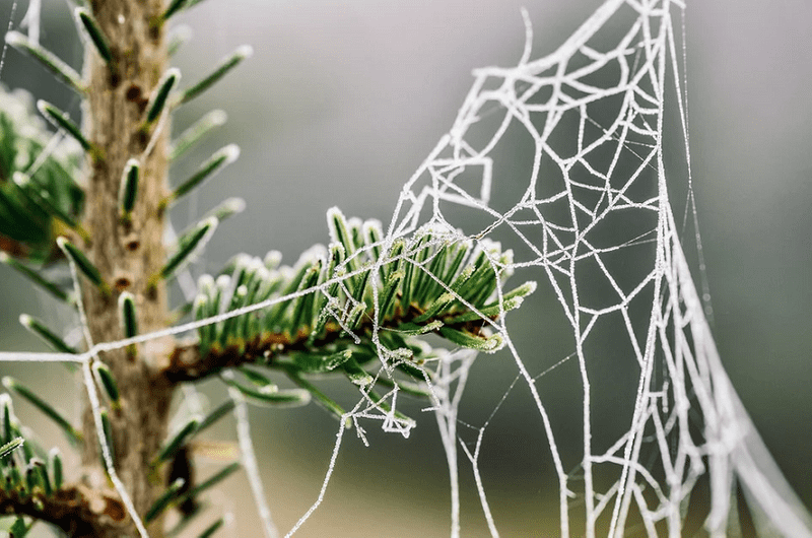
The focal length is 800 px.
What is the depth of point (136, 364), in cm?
13.3
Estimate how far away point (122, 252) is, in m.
0.135
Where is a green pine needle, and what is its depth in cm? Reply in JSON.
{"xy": [216, 73], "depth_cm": 13.5}
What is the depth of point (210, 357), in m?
0.130
